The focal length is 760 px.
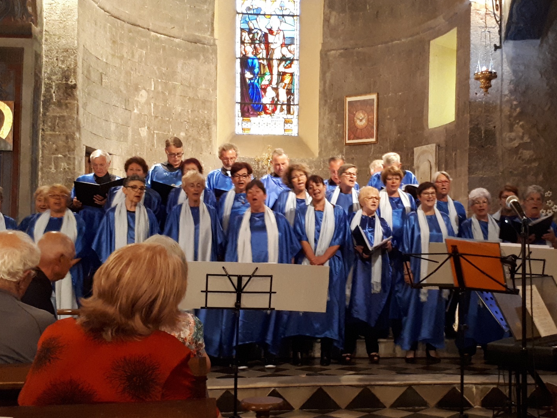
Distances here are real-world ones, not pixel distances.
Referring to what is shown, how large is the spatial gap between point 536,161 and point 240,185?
567 centimetres

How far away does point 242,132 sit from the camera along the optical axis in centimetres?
1474

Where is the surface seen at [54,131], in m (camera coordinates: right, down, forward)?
(-3.16, -1.09, 10.88)

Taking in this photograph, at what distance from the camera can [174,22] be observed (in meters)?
13.8

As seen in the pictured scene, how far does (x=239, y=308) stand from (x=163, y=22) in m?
9.66

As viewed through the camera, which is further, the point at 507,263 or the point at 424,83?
the point at 424,83

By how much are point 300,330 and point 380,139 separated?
7216mm

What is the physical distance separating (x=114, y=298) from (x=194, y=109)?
12.0 metres

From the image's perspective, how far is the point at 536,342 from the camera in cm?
442

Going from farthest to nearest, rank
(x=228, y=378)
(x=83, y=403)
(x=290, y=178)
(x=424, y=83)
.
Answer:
(x=424, y=83) → (x=290, y=178) → (x=228, y=378) → (x=83, y=403)

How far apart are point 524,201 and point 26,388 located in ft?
21.6

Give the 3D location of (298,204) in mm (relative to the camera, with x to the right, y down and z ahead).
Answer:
(197, -42, 7424)

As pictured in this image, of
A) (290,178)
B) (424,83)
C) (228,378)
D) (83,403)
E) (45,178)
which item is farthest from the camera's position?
(424,83)

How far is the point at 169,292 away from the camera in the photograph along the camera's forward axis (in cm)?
234

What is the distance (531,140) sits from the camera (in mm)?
11168

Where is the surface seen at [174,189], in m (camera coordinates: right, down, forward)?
(-1.02, -0.19, 7.53)

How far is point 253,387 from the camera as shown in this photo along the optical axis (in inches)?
230

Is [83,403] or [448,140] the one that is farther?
[448,140]

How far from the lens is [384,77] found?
1367 centimetres

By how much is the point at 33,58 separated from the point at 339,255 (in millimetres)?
5868

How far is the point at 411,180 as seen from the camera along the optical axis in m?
9.44

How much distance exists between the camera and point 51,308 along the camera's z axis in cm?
440
